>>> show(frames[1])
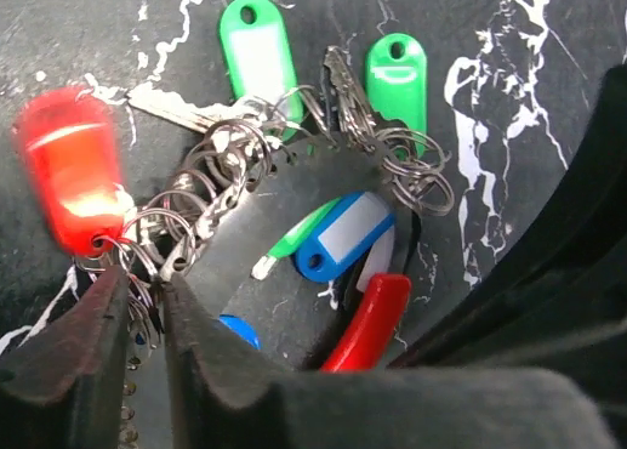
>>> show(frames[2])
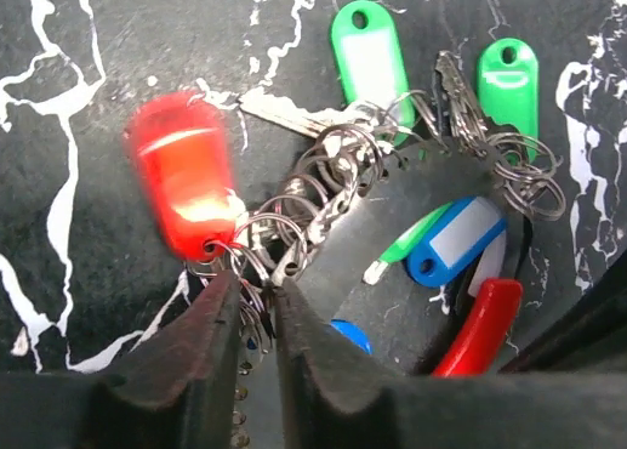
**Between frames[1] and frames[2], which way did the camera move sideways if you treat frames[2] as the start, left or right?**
Right

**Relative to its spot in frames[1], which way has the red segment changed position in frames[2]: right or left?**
Right

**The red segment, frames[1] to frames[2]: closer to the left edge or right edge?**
Right edge

